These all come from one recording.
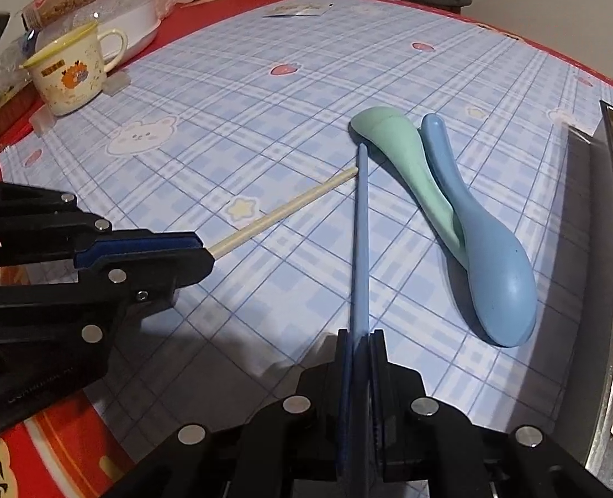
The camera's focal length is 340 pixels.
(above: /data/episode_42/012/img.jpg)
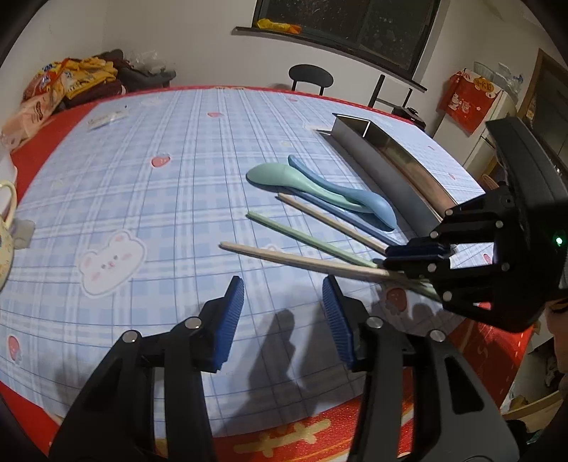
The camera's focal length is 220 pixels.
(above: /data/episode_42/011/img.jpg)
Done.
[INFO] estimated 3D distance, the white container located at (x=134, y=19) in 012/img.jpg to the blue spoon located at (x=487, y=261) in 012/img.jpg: 0.489 m
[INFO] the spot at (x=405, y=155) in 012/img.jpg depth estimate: 0.178 m
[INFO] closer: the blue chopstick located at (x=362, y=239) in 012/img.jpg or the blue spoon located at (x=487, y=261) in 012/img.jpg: The blue spoon
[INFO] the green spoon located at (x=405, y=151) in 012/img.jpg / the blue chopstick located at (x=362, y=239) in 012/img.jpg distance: 0.061 m
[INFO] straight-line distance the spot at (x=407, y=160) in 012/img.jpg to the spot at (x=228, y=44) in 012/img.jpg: 0.303 m
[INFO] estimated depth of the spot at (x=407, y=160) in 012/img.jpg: 0.177 m
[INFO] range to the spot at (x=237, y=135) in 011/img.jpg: 0.291 m
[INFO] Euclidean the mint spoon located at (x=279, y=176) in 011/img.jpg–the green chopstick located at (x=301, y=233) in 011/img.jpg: 0.065 m
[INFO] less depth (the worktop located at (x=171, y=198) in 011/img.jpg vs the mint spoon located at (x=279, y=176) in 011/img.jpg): The worktop
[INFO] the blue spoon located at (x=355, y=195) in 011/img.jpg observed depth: 0.230 m
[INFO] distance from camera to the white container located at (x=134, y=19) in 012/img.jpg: 0.334 m
